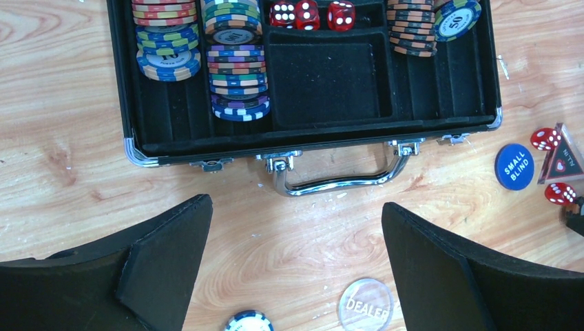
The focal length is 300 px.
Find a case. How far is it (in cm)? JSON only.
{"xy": [357, 94], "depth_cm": 25.3}
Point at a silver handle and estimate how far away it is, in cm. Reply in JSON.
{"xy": [406, 147], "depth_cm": 23.7}
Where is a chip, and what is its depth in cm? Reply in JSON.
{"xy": [451, 24], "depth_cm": 25.3}
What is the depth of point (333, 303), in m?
0.25
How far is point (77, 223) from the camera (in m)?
0.21
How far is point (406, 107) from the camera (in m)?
0.26
